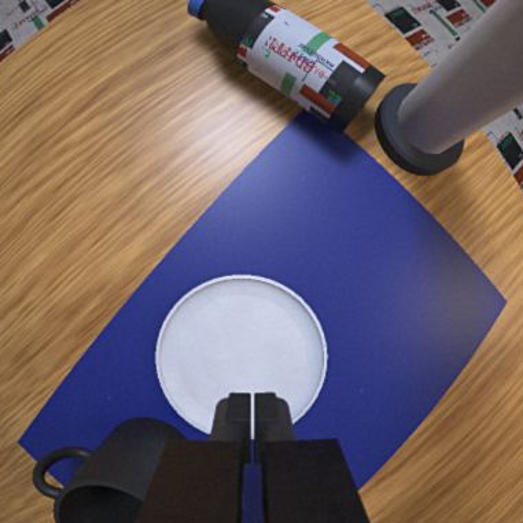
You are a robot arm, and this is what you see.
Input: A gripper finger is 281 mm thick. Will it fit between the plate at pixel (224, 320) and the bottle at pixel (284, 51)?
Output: No
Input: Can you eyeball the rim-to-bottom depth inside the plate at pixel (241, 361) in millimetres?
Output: 7
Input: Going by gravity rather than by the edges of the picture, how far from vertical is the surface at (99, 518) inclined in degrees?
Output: 0
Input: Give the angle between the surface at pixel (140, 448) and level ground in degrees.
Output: 90
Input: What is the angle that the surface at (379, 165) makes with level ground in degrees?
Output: 4
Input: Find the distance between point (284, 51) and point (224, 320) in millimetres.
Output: 217
